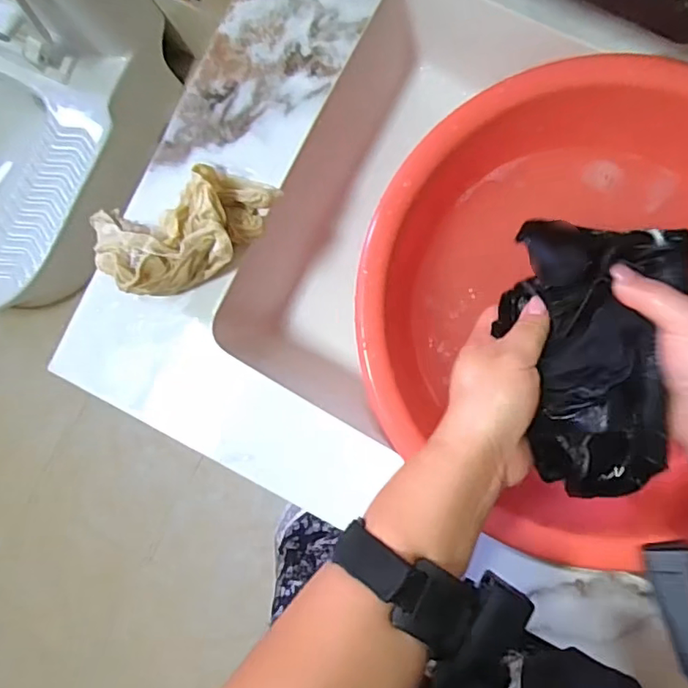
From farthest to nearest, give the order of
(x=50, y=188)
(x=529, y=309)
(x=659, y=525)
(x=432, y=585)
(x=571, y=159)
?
(x=50, y=188)
(x=571, y=159)
(x=659, y=525)
(x=529, y=309)
(x=432, y=585)

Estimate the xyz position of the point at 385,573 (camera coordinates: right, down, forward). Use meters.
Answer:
(0.021, 0.114, 0.281)

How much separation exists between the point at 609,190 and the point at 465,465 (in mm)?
293

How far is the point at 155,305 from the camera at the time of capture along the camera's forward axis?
428 millimetres

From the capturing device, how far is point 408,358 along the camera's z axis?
18.22 inches

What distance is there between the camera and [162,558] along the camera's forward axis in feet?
5.824

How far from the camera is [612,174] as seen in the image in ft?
1.483

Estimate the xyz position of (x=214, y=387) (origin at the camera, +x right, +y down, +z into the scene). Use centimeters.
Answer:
(-10.2, 3.4, 44.9)

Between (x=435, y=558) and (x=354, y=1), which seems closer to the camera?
(x=435, y=558)

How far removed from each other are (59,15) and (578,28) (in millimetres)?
840

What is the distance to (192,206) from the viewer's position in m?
0.394

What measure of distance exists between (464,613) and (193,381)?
0.841ft

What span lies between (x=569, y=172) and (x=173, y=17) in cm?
92.5

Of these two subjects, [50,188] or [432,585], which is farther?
[50,188]

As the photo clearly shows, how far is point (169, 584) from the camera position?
71.92 inches

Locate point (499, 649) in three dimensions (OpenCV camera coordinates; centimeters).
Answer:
(8.6, 16.9, 30.9)

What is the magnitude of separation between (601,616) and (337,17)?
47.4 centimetres

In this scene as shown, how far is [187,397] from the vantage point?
17.19 inches

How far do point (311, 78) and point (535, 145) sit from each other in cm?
18.6

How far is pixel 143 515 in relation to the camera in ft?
5.619

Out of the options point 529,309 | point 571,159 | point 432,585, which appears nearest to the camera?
point 432,585

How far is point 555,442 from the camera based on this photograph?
349 millimetres

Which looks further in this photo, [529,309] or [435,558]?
[529,309]
